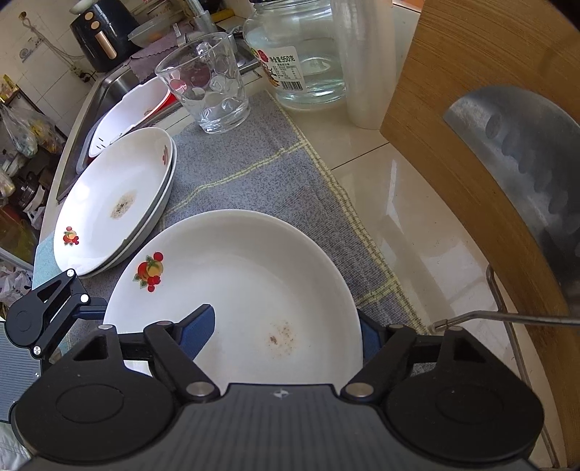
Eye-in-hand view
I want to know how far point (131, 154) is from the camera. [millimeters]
Roughly 265 millimeters.
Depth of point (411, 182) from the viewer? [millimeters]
Roughly 188 millimeters.
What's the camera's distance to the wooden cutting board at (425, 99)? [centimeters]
Roughly 10.4 centimeters.
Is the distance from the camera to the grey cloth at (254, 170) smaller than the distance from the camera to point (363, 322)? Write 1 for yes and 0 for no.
0
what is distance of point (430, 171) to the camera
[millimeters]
Roughly 120 millimeters.
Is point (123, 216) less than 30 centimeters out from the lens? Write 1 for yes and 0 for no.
1
